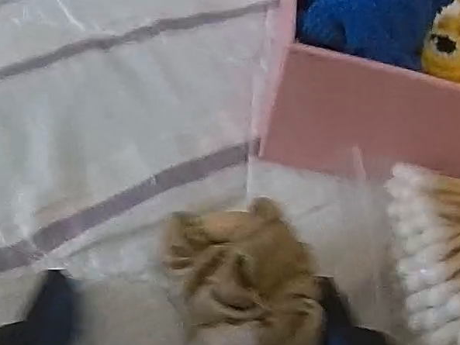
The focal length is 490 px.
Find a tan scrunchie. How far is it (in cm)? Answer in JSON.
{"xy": [243, 267], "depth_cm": 10.9}
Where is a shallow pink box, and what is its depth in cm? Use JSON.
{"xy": [329, 106], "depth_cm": 13.6}
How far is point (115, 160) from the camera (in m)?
0.14
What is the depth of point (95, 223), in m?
0.13
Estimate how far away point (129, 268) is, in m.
0.12
